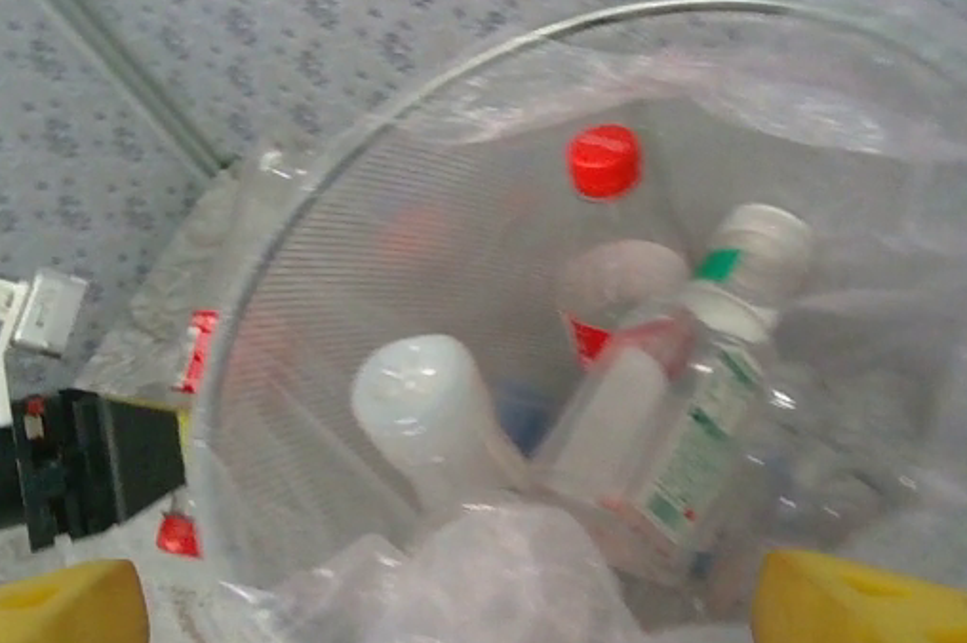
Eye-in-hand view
Packing a shelf left to right in the order shown in the photo, does the white-capped bottle seen at column 421, row 396 go in before or after the red cap seen at column 606, row 153? Format: JSON
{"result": "before"}
If the red cap seen at column 606, row 153 and the white-capped bottle seen at column 421, row 396 were packed into a tray keeping their left-to-right order from the photo, which end would the red cap seen at column 606, row 153 go in, right or left? Format: JSON
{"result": "right"}
